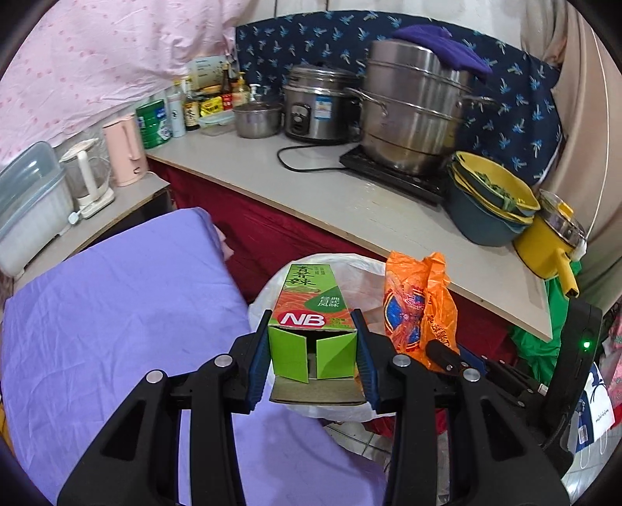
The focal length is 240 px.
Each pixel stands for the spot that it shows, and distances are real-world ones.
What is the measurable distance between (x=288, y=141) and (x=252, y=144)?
122 mm

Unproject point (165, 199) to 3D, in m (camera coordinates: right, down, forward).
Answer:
(-0.473, -0.172, 0.655)

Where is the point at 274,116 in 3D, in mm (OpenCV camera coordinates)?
(-129, -465, 720)

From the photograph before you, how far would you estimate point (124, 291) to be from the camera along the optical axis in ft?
1.078

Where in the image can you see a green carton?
(311, 311)

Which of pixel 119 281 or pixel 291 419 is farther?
pixel 119 281

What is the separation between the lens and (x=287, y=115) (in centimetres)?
68.1

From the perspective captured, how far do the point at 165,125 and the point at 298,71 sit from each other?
56.0 cm

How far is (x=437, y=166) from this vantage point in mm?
510

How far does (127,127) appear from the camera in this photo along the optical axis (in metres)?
0.507

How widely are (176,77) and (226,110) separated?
33.6 centimetres

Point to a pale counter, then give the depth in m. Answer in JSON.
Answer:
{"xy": [349, 202], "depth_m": 0.492}

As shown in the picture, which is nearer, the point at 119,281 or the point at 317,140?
the point at 119,281

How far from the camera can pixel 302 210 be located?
461 millimetres

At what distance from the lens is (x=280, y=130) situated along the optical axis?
0.804 metres

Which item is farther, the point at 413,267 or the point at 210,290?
the point at 210,290

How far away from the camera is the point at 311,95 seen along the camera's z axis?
601 millimetres

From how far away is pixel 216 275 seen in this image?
38.4 cm

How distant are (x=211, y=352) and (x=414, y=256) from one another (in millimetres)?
360
